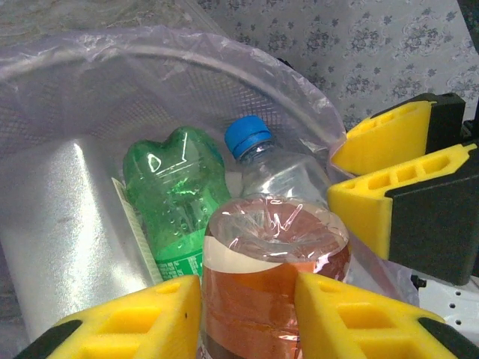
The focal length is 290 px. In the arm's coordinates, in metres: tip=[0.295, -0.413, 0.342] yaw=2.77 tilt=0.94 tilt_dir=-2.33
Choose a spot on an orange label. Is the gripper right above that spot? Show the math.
Orange label: at (251, 303)
Spot straight below the gripper: (247, 290)
Error right in the image: about 0.003 m
Error up in the image: about -0.004 m
Image right, in the arm's axes = (cos(yaw), sin(yaw)) = (cos(2.77), sin(2.77)) = (-0.932, 0.363)
Image up, in the arm's axes = (-sin(yaw), cos(yaw)) = (-0.363, -0.932)
Move = error right * image right + error up * image up = 0.003 * (-0.932, 0.363) + (-0.004) * (-0.363, -0.932) = (-0.001, 0.005) m
Goal = tip + move = (0.295, -0.413) + (-0.001, 0.005) = (0.294, -0.408) m
Distance to move = sqrt((-0.001)^2 + 0.005^2) = 0.005 m
Lined up (within 0.02 m)? 0.005 < 0.02, so yes
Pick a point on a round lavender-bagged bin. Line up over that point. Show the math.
Round lavender-bagged bin: at (247, 63)
Spot straight below the gripper: (247, 290)
Error right in the image: about 0.015 m
Error up in the image: about 0.124 m
Image right, in the arm's axes = (cos(yaw), sin(yaw)) = (cos(2.77), sin(2.77)) = (-0.932, 0.363)
Image up, in the arm's axes = (-sin(yaw), cos(yaw)) = (-0.363, -0.932)
Move = error right * image right + error up * image up = 0.015 * (-0.932, 0.363) + 0.124 * (-0.363, -0.932) = (-0.059, -0.110) m
Goal = tip + move = (0.295, -0.413) + (-0.059, -0.110) = (0.236, -0.523) m
Distance to move = sqrt((-0.059)^2 + (-0.110)^2) = 0.125 m
Already lined up (within 0.02 m)? 0.125 >= 0.02, so no
